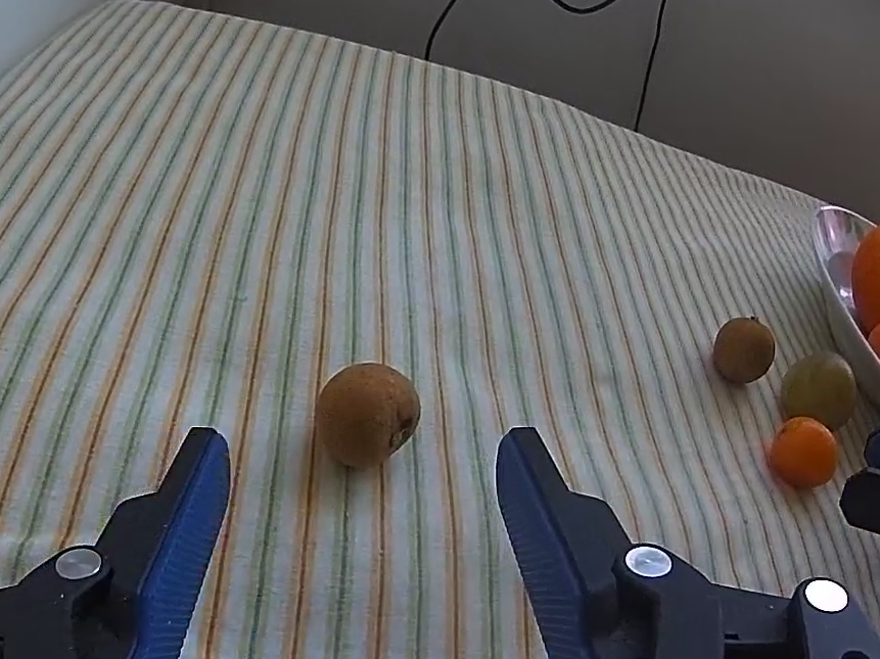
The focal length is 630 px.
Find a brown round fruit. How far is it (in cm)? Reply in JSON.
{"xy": [367, 410], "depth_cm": 14.6}
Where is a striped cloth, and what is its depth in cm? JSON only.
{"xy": [185, 216], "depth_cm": 20.7}
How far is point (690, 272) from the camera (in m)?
0.258
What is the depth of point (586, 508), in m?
0.086
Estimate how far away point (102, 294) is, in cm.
17.5
